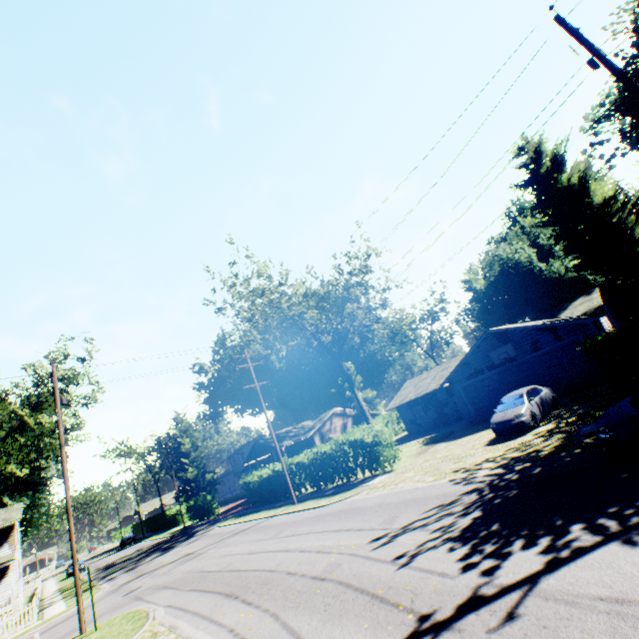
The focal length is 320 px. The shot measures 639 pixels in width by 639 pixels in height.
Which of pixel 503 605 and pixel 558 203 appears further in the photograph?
pixel 558 203

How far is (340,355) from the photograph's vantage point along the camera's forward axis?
3959 centimetres

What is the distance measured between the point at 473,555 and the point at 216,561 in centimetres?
1443

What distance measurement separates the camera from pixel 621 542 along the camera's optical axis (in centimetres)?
518

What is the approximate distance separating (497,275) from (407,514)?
50881mm

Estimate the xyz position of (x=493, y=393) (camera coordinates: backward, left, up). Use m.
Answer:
(-23.81, -12.99, -5.54)

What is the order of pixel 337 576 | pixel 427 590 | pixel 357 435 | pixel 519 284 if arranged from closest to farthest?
pixel 427 590, pixel 337 576, pixel 357 435, pixel 519 284

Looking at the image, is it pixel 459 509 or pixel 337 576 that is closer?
pixel 337 576

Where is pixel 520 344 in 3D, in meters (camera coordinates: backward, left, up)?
(-22.27, -14.02, -1.77)

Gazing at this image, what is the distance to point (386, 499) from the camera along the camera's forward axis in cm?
1370

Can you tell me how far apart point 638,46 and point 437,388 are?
3046 cm

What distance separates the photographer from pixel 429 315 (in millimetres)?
56656

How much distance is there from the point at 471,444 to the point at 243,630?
14.0 meters

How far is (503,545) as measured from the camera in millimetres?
6523

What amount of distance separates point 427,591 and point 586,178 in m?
43.0

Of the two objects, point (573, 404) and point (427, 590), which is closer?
point (427, 590)

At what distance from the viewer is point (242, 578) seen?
1160cm

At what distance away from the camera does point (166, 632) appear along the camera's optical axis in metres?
9.56

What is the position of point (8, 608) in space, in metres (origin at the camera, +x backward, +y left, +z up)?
(-27.72, 26.98, -25.08)

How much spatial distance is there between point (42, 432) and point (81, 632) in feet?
65.4

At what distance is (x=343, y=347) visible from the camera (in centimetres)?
6762

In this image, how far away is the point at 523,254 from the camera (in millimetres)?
49156

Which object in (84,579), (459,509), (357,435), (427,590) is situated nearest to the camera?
(427,590)
